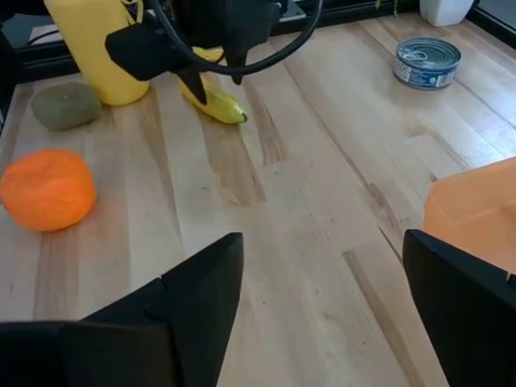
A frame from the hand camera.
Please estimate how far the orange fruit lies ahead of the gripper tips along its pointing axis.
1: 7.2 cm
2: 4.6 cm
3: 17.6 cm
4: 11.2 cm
3

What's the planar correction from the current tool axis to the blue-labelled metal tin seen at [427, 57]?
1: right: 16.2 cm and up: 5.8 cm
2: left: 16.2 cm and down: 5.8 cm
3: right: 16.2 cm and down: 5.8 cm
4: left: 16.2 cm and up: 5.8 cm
1

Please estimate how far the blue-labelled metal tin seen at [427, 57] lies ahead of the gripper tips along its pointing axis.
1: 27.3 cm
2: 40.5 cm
2

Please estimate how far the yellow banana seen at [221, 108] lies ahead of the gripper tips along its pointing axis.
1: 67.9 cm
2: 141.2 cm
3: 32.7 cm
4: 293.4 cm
3

